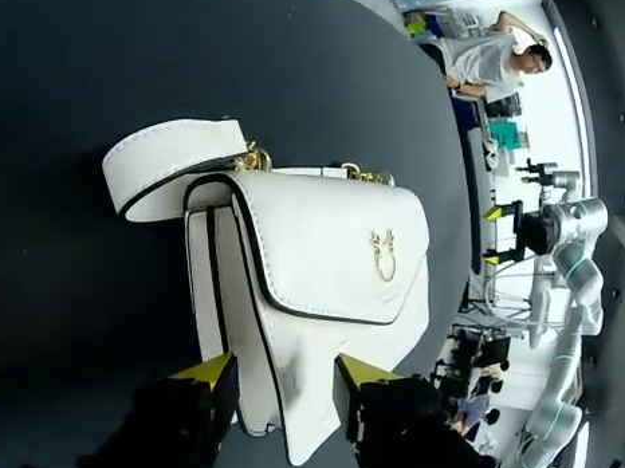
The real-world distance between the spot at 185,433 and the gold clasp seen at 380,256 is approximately 0.124 m.
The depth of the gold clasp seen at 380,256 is 0.150 m.
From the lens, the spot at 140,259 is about 0.113 m away.
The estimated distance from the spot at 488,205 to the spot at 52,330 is 2.019 m.
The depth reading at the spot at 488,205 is 1.619 m.
